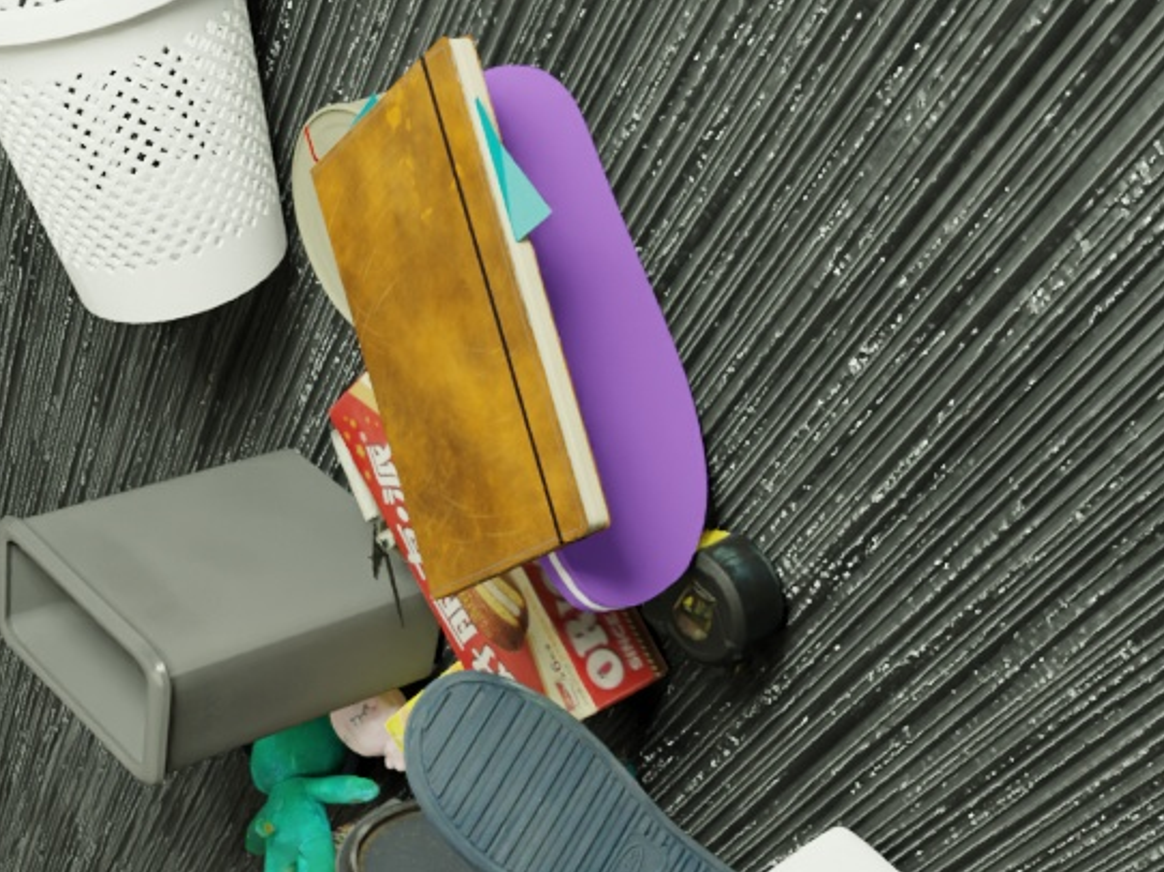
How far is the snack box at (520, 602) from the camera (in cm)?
113.6
